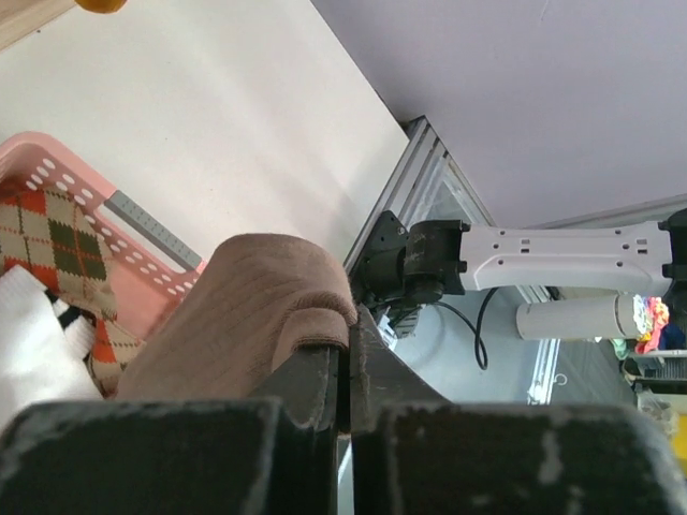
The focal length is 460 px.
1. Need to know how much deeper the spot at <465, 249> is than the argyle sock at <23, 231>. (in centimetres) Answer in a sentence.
The depth gap between the argyle sock at <23, 231> and the farther spot at <465, 249> is 17 centimeters.
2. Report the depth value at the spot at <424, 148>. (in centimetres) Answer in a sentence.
In camera coordinates, the spot at <424, 148> has a depth of 76 centimeters.
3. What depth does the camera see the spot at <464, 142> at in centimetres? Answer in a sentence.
The spot at <464, 142> sits 78 centimeters from the camera.
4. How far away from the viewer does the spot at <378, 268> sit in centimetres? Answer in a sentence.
The photo places the spot at <378, 268> at a depth of 57 centimeters.
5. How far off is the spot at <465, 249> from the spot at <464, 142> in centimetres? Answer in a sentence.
The spot at <465, 249> lies at a distance from the spot at <464, 142> of about 36 centimeters.
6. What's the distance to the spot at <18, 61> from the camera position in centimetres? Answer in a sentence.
The photo places the spot at <18, 61> at a depth of 38 centimeters.
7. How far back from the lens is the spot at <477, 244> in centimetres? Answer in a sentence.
Relative to the camera, the spot at <477, 244> sits at a depth of 49 centimeters.
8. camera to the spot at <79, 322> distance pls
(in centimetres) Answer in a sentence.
The camera is separated from the spot at <79, 322> by 32 centimeters.
